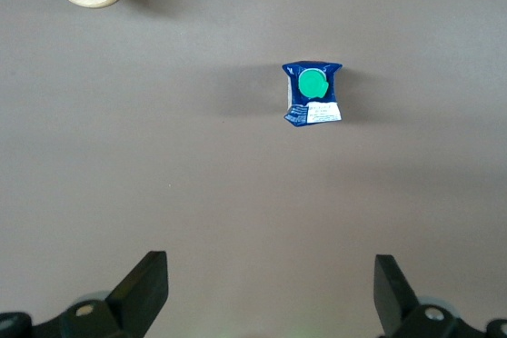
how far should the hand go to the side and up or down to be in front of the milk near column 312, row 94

The in-plane displacement between the gripper axis and the milk near column 312, row 94 amounts to 3.1 centimeters right and 9.3 centimeters up.

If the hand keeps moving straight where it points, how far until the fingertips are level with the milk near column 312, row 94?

The approach depth from the fingertips to the milk near column 312, row 94 is about 24.2 centimeters.

